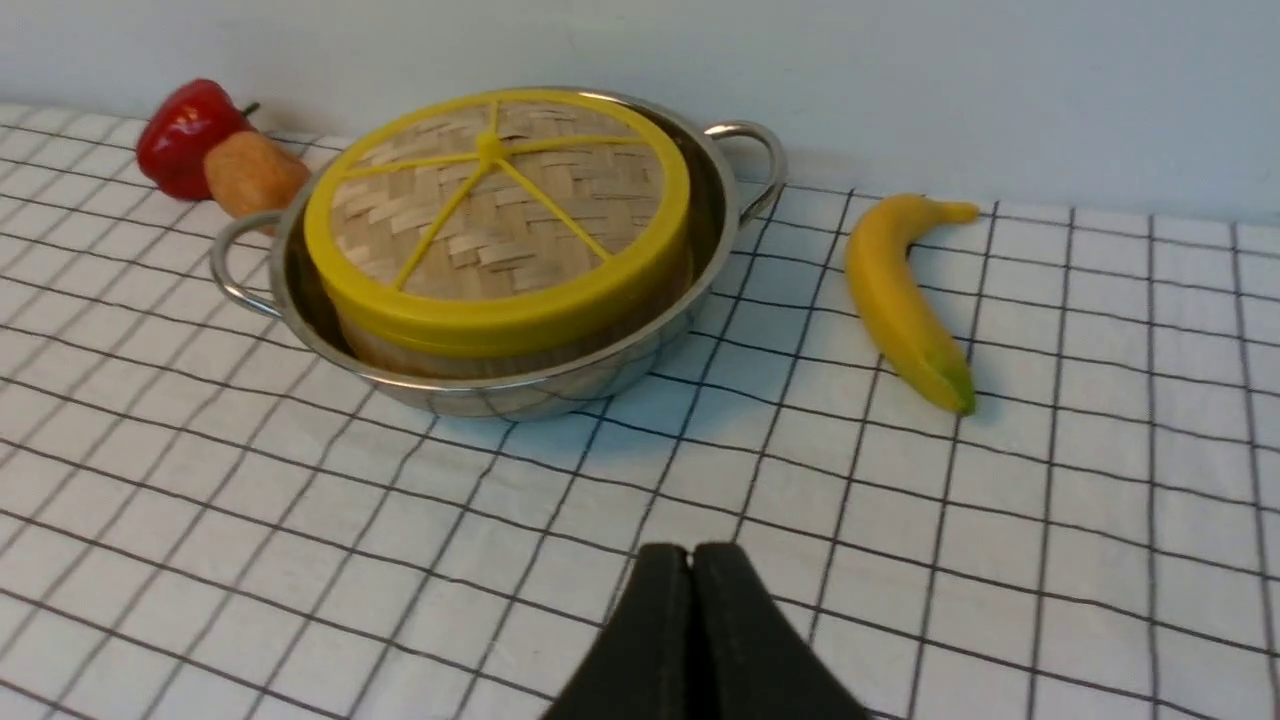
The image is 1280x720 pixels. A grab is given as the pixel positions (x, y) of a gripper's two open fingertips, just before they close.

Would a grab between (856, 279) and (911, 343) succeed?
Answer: No

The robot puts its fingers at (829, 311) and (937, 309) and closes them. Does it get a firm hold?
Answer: Yes

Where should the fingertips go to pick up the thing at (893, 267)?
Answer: [[829, 323], [935, 289]]

